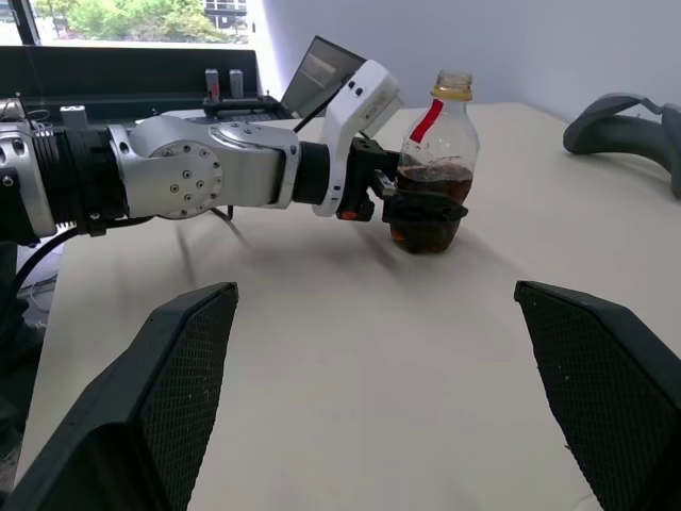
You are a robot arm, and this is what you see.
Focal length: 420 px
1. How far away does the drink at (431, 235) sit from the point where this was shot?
It's roughly 36.8 cm from the lens.
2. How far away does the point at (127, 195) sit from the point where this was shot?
It's roughly 26.6 cm from the lens.
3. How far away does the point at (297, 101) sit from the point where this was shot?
It's roughly 96.8 cm from the lens.
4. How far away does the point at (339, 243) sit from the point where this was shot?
It's roughly 39.5 cm from the lens.
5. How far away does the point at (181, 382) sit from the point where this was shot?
It's roughly 6.9 cm from the lens.
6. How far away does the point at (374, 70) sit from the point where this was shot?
It's roughly 30.6 cm from the lens.
